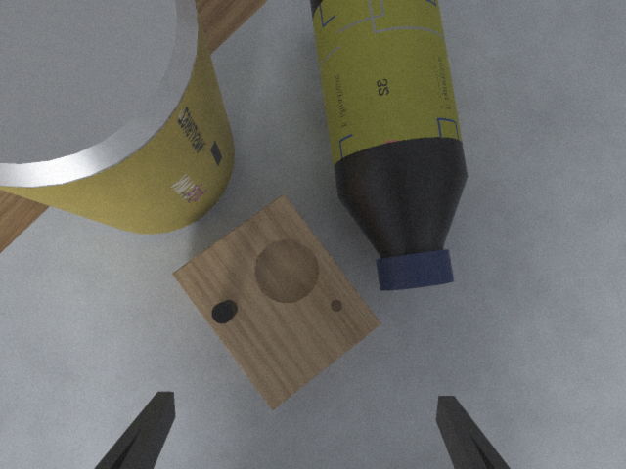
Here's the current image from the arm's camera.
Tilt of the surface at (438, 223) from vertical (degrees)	53
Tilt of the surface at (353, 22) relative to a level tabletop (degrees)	36
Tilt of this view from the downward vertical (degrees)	8
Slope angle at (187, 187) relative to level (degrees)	90
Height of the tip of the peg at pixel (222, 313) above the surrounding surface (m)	0.02
